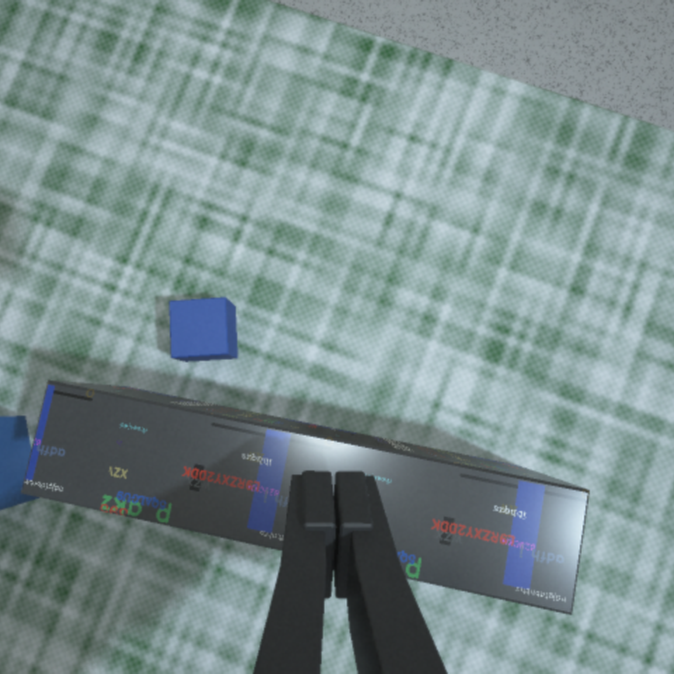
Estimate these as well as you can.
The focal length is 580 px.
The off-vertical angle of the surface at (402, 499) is 90 deg.
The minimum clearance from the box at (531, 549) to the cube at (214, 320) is 1.3 cm.
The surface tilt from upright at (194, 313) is 90 deg.
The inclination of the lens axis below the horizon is 83 deg.
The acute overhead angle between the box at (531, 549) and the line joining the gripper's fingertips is 10 deg.
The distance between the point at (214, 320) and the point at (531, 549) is 12.1 cm.
